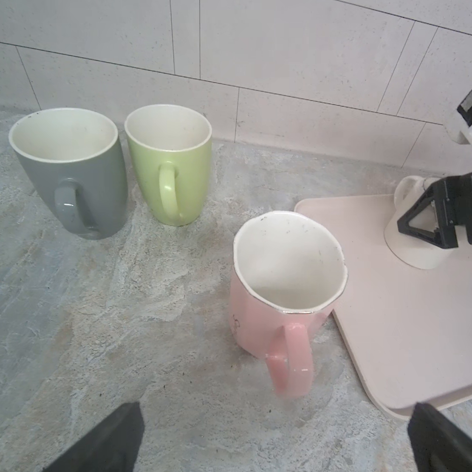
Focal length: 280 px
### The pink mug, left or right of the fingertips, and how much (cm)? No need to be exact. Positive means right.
+2

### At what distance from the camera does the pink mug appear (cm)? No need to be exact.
24

